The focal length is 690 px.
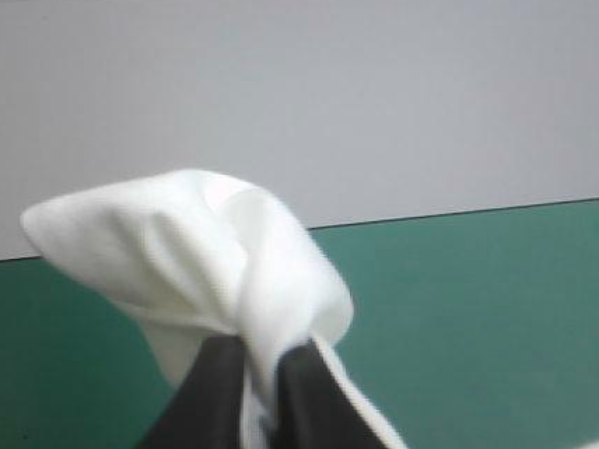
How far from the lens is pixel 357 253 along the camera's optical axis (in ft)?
1.573

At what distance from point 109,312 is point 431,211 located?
9.26 inches

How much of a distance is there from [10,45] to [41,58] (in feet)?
0.094

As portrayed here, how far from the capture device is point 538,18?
2.007 ft

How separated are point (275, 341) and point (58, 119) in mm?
450

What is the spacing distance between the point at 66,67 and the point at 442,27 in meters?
0.315

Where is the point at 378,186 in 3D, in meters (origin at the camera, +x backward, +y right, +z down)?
(-0.511, 0.058, -0.028)

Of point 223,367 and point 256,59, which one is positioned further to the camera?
point 256,59

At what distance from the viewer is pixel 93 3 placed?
569 mm

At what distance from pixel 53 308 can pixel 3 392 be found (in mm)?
60

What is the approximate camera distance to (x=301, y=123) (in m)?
0.533

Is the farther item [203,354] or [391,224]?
[391,224]

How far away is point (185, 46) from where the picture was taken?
0.559 m

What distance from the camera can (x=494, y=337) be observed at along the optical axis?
447mm

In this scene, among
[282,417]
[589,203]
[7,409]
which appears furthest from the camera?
[589,203]

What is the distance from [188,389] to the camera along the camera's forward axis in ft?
0.314

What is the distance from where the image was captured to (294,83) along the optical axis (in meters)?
0.552

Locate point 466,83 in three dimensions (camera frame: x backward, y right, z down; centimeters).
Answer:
(-57.1, 13.5, -11.5)

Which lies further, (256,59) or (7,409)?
(256,59)

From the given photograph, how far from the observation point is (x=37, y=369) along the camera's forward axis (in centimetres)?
40.1

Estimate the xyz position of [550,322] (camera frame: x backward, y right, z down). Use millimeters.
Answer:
(-458, 160, 62)

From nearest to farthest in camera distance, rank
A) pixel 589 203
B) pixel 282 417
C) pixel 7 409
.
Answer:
pixel 282 417 → pixel 7 409 → pixel 589 203

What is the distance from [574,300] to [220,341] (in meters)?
0.408
